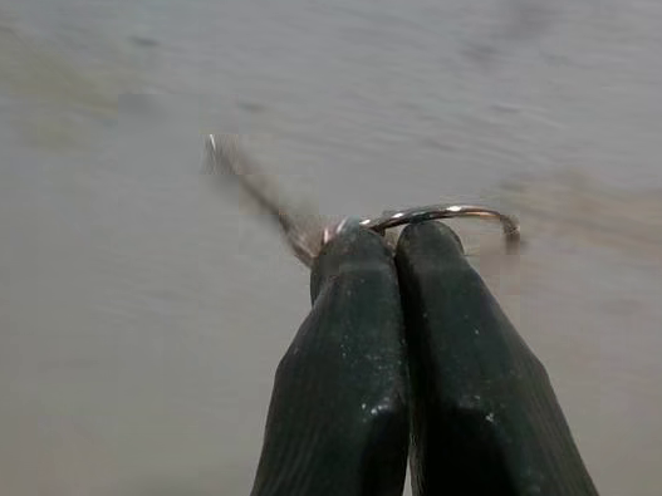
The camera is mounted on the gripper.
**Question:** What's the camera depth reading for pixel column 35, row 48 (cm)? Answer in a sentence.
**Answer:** That's 21.9 cm.

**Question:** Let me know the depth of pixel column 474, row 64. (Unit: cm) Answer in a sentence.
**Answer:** Its depth is about 17.5 cm.

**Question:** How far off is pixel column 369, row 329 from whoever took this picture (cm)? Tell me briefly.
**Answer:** Somewhere near 6.3 cm.

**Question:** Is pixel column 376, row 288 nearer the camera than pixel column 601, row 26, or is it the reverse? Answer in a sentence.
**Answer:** Pixel column 376, row 288 is the nearer one.

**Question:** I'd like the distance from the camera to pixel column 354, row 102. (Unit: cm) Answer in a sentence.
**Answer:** The depth is 19.3 cm.

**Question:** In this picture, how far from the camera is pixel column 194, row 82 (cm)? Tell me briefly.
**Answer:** Maybe 20.6 cm.

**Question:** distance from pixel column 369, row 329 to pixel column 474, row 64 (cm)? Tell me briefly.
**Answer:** roughly 14.2 cm

